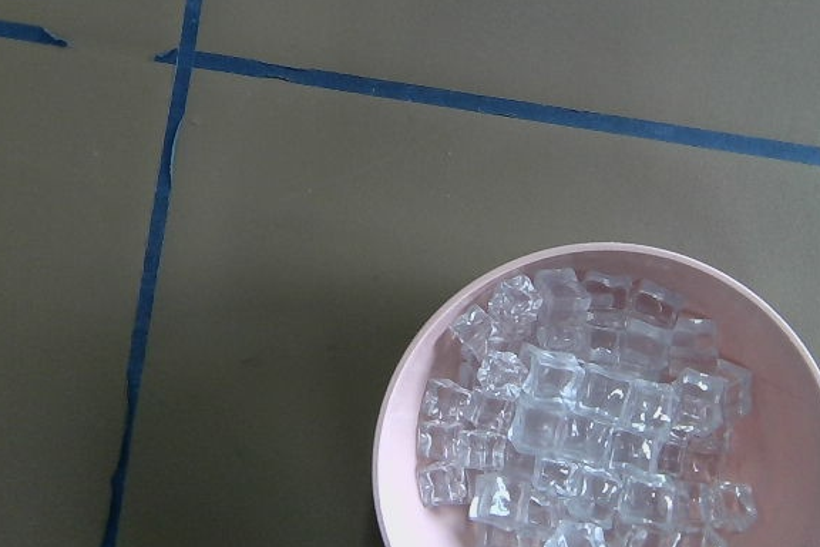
If the arm reached for the image centre instead of the pink bowl at <787, 446>, which way would it be off from the pink bowl at <787, 446>, right or left? -> left
From the viewpoint of someone looking out from the camera, is the pink bowl at <787, 446> on their right or left? -> right
